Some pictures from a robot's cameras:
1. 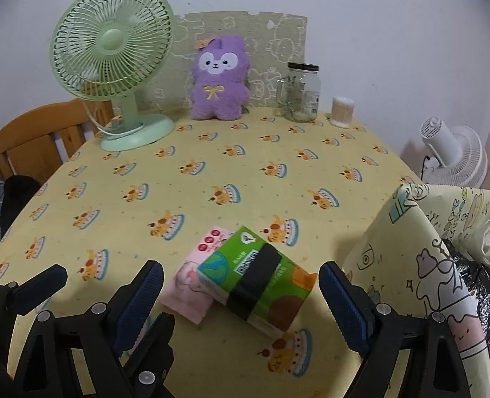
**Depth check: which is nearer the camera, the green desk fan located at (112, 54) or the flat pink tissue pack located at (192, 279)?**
flat pink tissue pack

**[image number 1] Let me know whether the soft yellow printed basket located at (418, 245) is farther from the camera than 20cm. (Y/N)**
N

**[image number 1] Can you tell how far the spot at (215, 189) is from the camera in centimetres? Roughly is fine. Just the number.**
26

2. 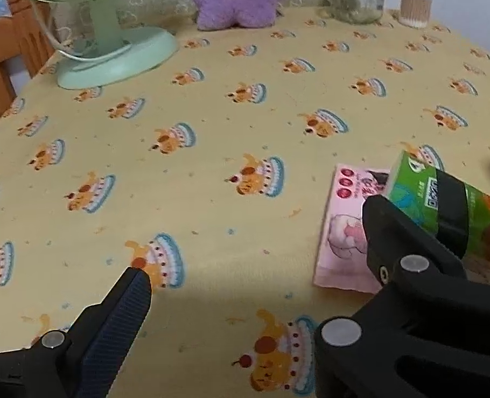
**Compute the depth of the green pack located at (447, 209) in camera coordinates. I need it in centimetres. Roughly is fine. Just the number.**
14

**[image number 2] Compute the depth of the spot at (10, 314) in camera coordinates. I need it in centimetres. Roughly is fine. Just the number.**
15

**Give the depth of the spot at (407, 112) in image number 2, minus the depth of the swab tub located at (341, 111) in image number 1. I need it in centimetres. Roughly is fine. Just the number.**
-19

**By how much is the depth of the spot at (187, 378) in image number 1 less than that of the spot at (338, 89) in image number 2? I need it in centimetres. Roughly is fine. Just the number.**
19

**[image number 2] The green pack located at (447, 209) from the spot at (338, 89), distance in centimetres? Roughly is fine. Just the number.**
19

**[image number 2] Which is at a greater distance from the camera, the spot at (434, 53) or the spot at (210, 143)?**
spot at (434, 53)

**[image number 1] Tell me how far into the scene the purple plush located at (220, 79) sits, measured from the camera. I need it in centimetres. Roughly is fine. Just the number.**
42

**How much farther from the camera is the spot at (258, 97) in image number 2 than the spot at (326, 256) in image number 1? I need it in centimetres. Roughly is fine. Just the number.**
10

